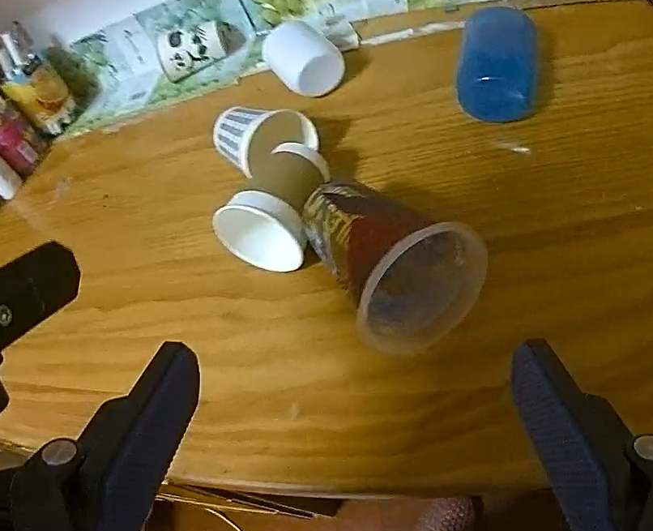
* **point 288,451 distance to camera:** 0.307 m
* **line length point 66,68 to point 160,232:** 0.438 m
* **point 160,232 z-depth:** 0.465 m
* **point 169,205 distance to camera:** 0.484 m
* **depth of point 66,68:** 0.683 m
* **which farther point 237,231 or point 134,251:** point 134,251
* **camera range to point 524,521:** 0.809 m
